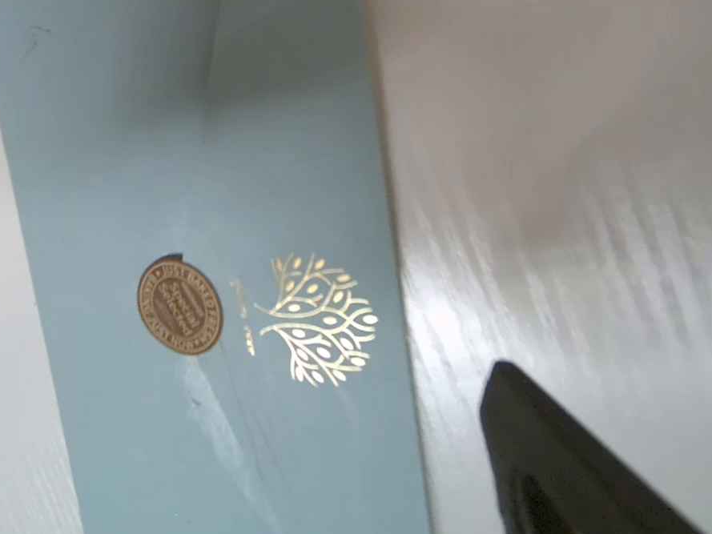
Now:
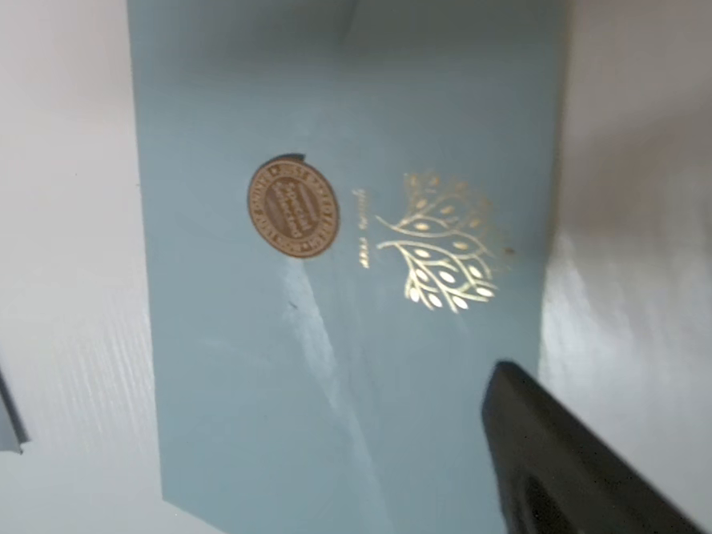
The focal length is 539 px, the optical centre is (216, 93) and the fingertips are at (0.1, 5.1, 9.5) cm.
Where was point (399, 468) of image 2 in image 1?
out of view
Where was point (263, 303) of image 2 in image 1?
[168, 405]
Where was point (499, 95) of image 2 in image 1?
[334, 177]
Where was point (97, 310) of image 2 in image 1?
[12, 439]
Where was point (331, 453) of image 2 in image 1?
out of view
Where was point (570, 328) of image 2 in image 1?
[439, 380]
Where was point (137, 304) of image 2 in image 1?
[50, 427]
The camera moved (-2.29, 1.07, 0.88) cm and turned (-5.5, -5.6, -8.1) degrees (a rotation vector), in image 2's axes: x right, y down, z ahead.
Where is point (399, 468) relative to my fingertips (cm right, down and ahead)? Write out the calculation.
In image 1: out of view, so can't triangulate
Depth ≈ 14.6 cm
Right of the camera ≈ 4.9 cm
Down from the camera ≈ 9.5 cm
From the fingertips = (right, down, depth) - fingertips = (4.9, 9.5, 14.6) - (0.1, 5.1, 9.5) = (4.8, 4.4, 5.1) cm
Between the fingers? no
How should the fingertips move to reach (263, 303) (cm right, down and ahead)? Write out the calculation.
In image 1: (168, 405)
Lens distortion: small
Without the rotation = (168, 405) rotated by (5.5, 5.6, 8.1) degrees = (184, 332)
Disparity in x = 184 - 263 = -79 px
Pixels from centre = 184 - 216 = -32 px
Depth = (focal length × move right - pixels from centre × move ahead) / disparity = (539 × (-2.29) - (-32) × 0.88) / (-79) = (-1234.31 - (-28.16)) / (-79) = -1206.15 / (-79) = 15.3 cm
Right of the camera ≈ 1.3 cm
Down from the camera ≈ 5.5 cm
From the fingertips = (right, down, depth) - fingertips = (1.3, 5.5, 15.3) - (0.1, 5.1, 9.5) = (1.2, 0.4, 5.8) cm
Between the fingers? no
